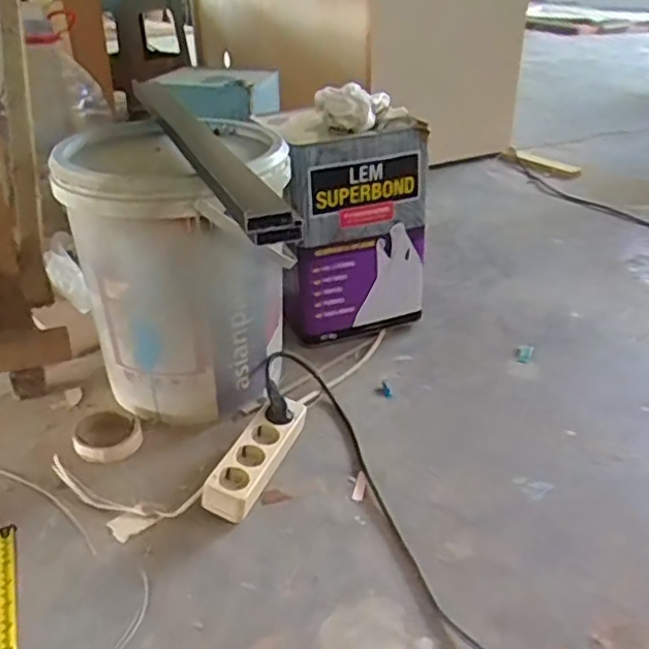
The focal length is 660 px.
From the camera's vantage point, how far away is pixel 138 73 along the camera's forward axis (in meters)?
2.475

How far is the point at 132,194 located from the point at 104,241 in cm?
8.3

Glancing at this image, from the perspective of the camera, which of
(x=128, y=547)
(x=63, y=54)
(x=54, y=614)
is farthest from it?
(x=63, y=54)

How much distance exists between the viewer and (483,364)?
1.106 metres

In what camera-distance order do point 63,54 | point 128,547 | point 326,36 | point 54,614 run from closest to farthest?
point 54,614 → point 128,547 → point 63,54 → point 326,36

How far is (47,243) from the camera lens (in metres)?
1.331

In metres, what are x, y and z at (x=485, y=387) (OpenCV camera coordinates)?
(0.250, 0.097, 1.031)

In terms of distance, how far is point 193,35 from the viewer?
270.6 cm

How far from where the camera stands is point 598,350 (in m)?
1.141

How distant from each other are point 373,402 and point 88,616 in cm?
48.4

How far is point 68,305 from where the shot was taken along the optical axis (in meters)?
1.157

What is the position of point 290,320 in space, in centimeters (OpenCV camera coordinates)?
(-5.6, -0.6, 111.2)

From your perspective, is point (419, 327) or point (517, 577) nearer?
point (517, 577)

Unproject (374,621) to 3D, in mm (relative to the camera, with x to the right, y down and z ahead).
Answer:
(51, 305, 681)

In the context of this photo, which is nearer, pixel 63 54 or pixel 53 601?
pixel 53 601

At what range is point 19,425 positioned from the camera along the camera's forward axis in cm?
93.4

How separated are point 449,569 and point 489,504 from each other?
13.4 centimetres

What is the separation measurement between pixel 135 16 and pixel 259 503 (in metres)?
2.078

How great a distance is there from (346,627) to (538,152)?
5.745 ft

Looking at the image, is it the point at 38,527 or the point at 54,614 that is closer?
the point at 54,614

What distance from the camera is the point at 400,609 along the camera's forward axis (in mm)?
692

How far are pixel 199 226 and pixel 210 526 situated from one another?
355mm

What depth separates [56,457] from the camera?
0.883m
